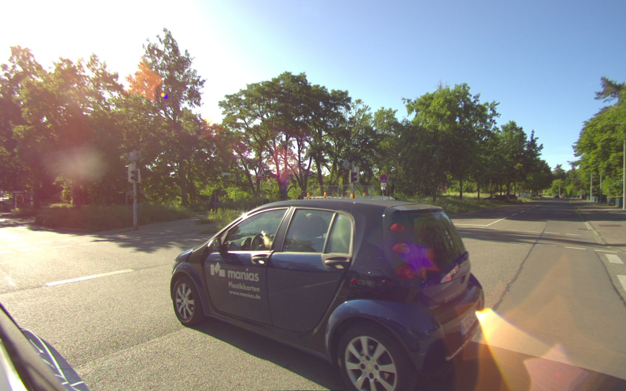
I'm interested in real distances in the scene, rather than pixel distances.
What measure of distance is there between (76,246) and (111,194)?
4029 cm

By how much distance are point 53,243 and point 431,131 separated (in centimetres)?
2583

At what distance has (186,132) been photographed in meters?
27.9

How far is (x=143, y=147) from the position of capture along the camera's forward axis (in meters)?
30.8

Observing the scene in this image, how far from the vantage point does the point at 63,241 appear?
11.4m

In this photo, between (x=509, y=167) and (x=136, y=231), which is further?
(x=509, y=167)

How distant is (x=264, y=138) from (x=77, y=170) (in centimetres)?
2032

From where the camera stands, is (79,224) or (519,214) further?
(519,214)

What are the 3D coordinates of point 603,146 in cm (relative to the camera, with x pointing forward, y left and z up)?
(4003, -3635, 569)

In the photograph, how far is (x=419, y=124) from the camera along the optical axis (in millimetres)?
30621

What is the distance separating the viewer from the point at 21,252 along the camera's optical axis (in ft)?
29.5

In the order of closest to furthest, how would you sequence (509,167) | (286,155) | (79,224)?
(79,224) → (286,155) → (509,167)

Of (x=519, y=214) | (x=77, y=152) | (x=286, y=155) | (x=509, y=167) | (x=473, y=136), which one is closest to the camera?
(x=77, y=152)

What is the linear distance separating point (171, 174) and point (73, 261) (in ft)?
122

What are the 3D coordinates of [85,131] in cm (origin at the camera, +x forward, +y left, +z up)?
(2096, 1437, 397)

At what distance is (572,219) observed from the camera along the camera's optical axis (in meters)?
21.1

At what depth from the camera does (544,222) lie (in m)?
18.0

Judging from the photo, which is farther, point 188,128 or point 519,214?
point 188,128

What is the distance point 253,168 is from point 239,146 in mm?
2923

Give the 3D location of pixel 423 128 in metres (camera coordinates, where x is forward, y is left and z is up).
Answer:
(28.45, -10.04, 5.62)

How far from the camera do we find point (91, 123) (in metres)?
21.5

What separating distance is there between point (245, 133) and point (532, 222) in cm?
3380

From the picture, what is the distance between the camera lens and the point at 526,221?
1844 cm
